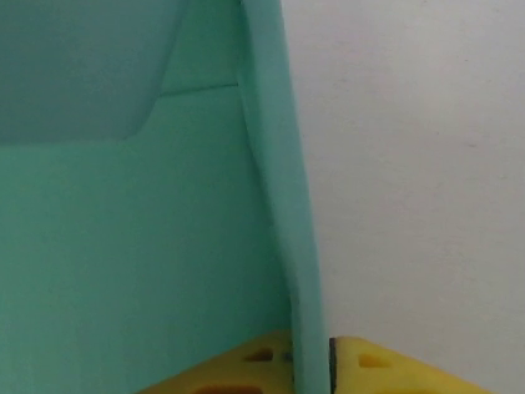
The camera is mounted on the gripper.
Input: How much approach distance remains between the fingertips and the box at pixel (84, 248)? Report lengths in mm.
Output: About 13 mm
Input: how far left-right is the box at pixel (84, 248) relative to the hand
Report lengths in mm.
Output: 49 mm left
